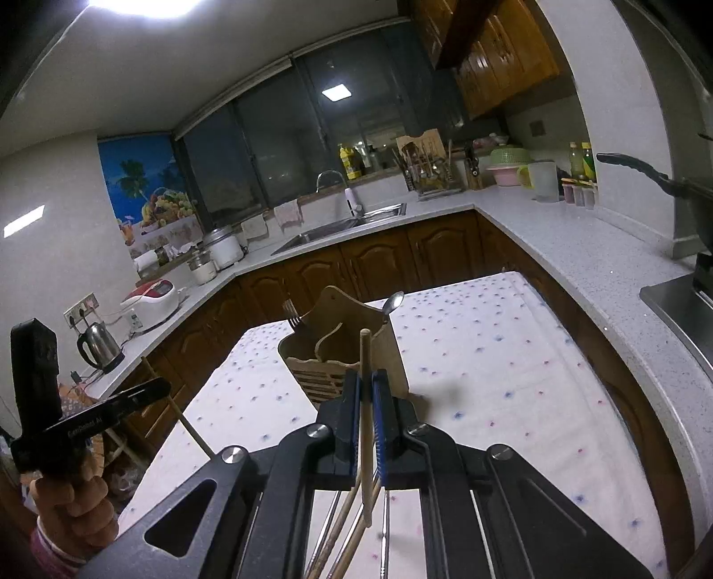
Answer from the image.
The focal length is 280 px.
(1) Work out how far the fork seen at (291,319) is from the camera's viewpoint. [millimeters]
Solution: 391 mm
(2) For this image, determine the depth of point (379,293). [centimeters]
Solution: 147.6 cm
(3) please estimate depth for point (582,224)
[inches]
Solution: 22.6 in
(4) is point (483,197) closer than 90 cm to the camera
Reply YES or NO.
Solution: NO
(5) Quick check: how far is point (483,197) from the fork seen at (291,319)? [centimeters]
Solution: 122.1 cm
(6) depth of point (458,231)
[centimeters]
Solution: 124.6 cm
